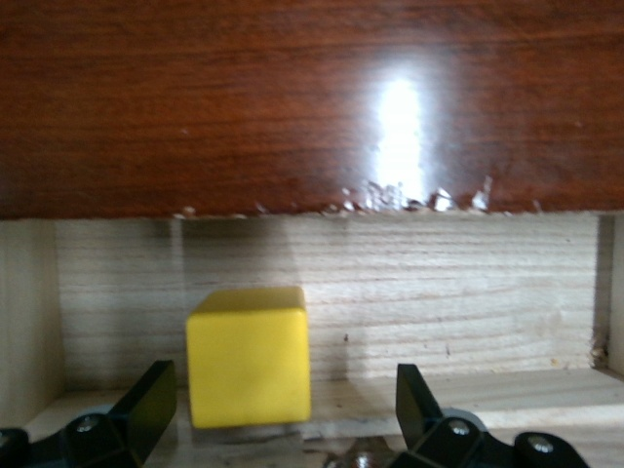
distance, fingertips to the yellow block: 2.3 centimetres
